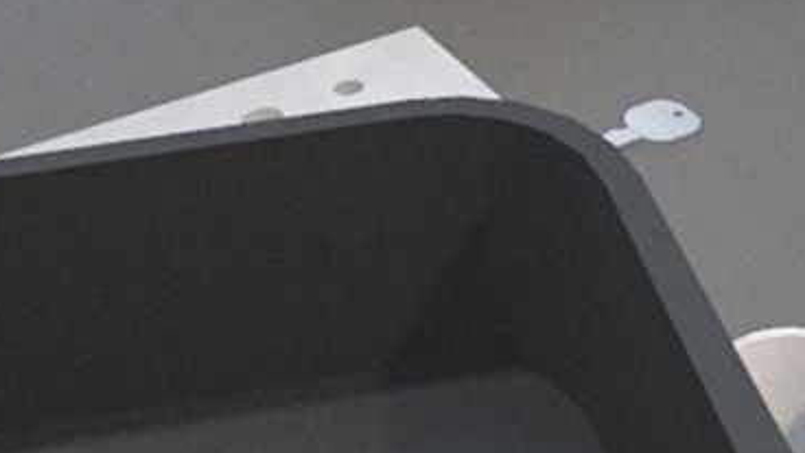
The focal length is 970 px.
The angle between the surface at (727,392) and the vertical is 90 deg.
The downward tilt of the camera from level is 39 deg.
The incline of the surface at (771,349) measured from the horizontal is 89 deg.
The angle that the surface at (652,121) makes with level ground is 0 deg.
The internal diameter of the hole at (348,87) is 0.012 m.
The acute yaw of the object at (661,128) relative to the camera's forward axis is 71 deg.
